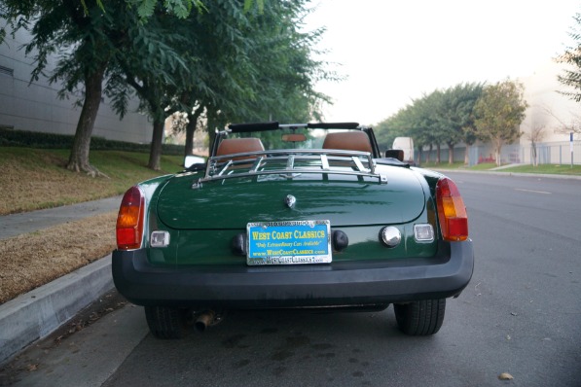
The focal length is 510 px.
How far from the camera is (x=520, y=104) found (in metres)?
43.4

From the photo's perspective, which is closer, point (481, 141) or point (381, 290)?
point (381, 290)

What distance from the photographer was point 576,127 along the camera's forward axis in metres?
30.6

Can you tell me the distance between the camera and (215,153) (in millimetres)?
4641

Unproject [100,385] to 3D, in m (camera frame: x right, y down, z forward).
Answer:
(-1.03, 1.04, 2.76)

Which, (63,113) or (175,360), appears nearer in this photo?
(175,360)

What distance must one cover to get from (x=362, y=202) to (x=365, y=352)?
3.11 feet

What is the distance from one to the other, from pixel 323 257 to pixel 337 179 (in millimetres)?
515

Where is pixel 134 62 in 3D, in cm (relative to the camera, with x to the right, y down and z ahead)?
(-426, -358, 1398)

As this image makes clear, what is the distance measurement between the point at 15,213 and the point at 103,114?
73.0ft

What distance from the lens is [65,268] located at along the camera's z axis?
4.75 meters

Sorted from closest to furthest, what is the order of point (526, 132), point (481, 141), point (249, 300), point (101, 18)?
point (249, 300), point (101, 18), point (526, 132), point (481, 141)

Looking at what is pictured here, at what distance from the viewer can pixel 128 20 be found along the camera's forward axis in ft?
37.9

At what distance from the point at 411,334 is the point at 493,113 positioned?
4447 centimetres

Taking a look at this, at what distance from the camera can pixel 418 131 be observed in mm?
62954

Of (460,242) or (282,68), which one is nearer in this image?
(460,242)

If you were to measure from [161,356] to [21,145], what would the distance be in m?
17.5

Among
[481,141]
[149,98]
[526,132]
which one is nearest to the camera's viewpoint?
[149,98]

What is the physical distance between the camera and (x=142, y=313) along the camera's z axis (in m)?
4.13

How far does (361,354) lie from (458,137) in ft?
184

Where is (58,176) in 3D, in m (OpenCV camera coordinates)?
(-6.50, -0.48, 14.34)

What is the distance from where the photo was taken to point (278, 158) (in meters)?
3.63

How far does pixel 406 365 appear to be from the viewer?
2.92 meters
